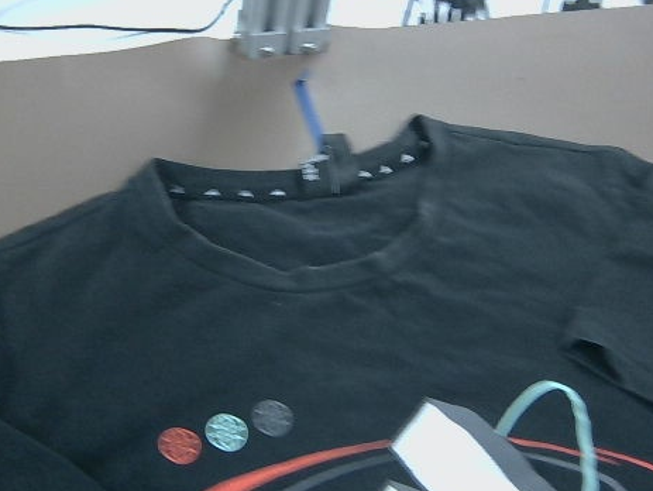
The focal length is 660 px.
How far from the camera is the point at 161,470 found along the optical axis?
0.977 ft

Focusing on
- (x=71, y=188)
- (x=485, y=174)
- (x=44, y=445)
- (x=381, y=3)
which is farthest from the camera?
(x=381, y=3)

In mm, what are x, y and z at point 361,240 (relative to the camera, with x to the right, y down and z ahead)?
(22, -3, 404)

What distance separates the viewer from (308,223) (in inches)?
15.85

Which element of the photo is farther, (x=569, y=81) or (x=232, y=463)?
(x=569, y=81)

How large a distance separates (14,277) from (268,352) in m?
0.140

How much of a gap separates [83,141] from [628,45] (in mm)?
464

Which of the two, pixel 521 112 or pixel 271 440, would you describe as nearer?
pixel 271 440

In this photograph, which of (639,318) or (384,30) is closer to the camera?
(639,318)

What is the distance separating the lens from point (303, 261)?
382 millimetres

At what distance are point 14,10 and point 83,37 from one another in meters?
0.078

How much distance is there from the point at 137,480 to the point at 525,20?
0.489 m

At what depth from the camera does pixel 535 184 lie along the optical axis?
458mm

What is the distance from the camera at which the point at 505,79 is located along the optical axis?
52.1 centimetres

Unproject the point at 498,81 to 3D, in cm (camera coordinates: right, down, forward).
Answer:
(13.6, -13.0, 51.9)

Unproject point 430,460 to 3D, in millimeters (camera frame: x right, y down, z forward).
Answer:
(50, 104, 323)

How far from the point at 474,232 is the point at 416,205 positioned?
4.1 centimetres

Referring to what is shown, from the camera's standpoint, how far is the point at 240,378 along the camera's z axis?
0.330 meters

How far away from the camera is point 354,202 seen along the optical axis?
42.1cm

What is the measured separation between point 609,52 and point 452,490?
1.377 feet

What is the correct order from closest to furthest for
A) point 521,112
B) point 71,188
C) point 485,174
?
point 71,188 → point 485,174 → point 521,112

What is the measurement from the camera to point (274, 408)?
0.324 meters

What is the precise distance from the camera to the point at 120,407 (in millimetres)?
312
